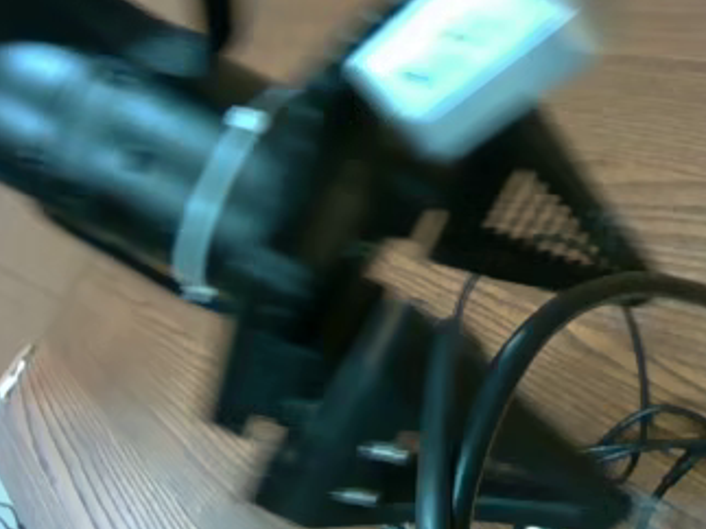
Q: How far away from the viewer does the point at column 167, row 355 sit, in centimeters? Roughly is fine. Don't use digits.
A: Seventy-six centimetres
Q: Checking: how far is the point at column 243, row 368 from my camera right now, in centimeters? Roughly is fine. Don't use digits.
A: Sixteen centimetres
Q: If I'm looking through this camera, how far away is the point at column 567, row 468, in centimeters? Roughly is fine. Don't use digits.
A: Fifteen centimetres
Q: Which is the more faraway one, the point at column 394, row 381 or the point at column 202, row 488?
A: The point at column 202, row 488
Q: Tell me if the point at column 475, row 99 is nearer to the camera than 26 centimetres. Answer yes or no.
A: Yes
Q: How long would a straight line from the point at column 167, row 355 to the point at column 372, row 398 be, in centimeters? Roughly is fine. Don't use digits.
A: Sixty-six centimetres
Q: What's the range from the camera to the point at column 372, row 398, in centimeters? Roughly is fine. Don't use digits.
A: Fourteen centimetres
Q: The point at column 202, row 488 and the point at column 567, row 468: distance, in centimeters? Roughly is fine. Don't use digits.
A: Fifty-three centimetres
